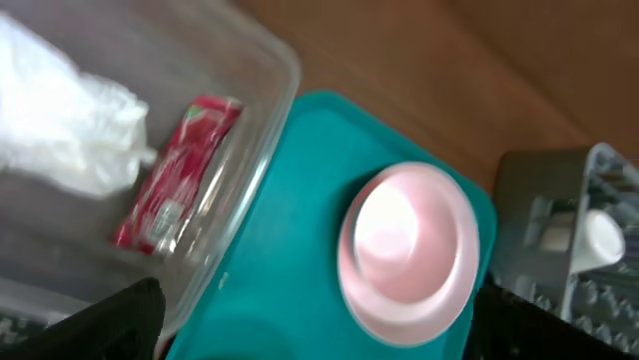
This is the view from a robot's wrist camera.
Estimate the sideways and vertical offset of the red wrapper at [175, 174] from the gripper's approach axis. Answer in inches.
The sideways and vertical offset from the gripper's axis to the red wrapper at [175, 174] is 4.4 in to the left and 1.3 in down.
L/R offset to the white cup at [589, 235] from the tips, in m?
0.278 m to the right to line up with the white cup at [589, 235].
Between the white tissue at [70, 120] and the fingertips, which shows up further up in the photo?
In the photo, the white tissue at [70, 120] appears further up.
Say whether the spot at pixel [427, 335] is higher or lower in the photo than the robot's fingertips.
The spot at pixel [427, 335] is lower in the photo.
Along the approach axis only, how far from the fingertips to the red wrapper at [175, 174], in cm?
15.4 cm or so.
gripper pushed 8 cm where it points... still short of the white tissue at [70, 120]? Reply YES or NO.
YES.
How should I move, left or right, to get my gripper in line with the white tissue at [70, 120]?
The answer is left.
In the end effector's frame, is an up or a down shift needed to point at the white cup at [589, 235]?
In the gripper's own frame, the vertical direction toward the white cup at [589, 235] is down.
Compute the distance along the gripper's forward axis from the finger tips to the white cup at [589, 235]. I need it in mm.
Close to 203 mm.
